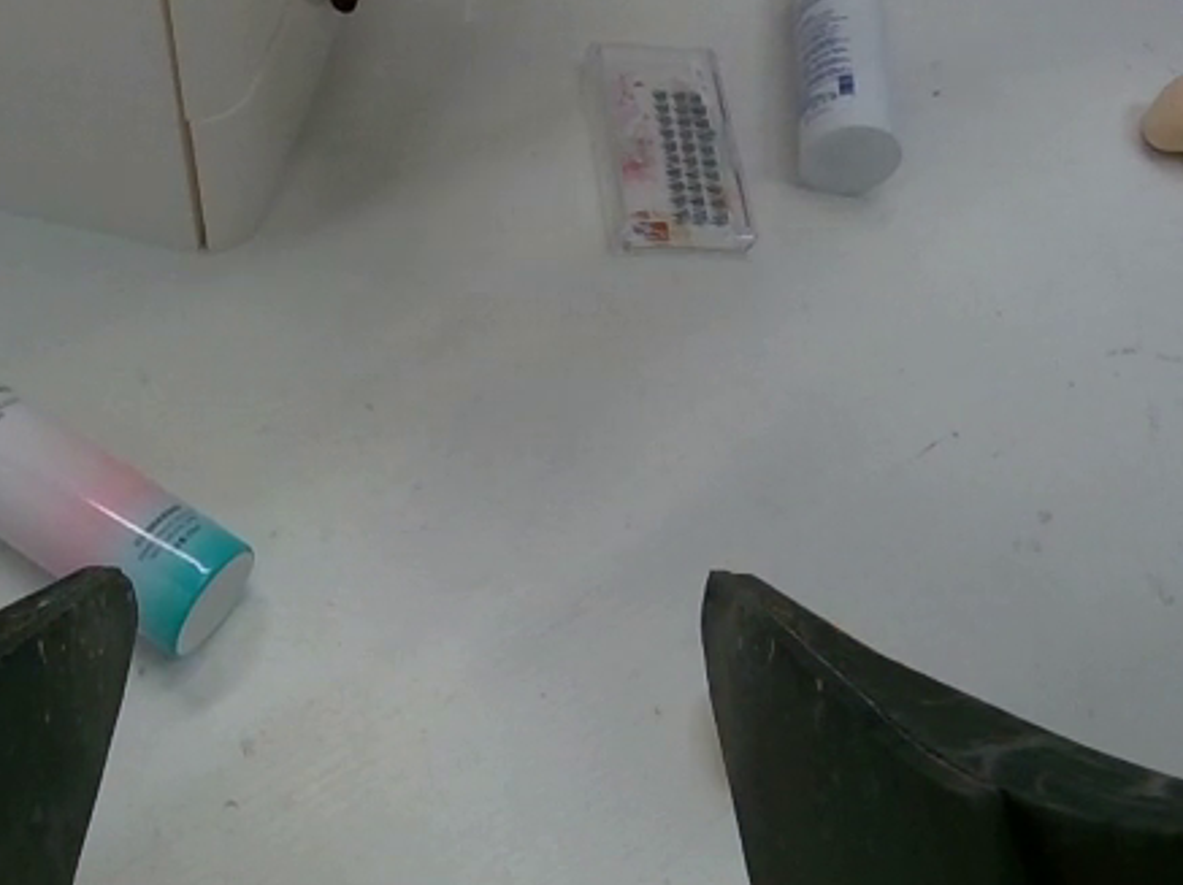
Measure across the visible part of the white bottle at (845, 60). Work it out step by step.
Real span: about 3.7 cm
Edge pixels: (800, 62), (883, 60)
Span in pixels = sqrt((883 - 800)^2 + (62 - 60)^2) = 83 px
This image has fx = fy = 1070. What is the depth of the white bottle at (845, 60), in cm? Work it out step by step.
Depth = focal length * real span / span in pixels = 1070 * 3.7 / 83 = 47.7 cm
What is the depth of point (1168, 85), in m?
0.559
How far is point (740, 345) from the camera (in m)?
0.455
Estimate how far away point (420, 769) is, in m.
0.363
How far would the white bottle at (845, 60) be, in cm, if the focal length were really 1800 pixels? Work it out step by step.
Depth = focal length * real span / span in pixels = 1800 * 3.7 / 83 = 80.2 cm
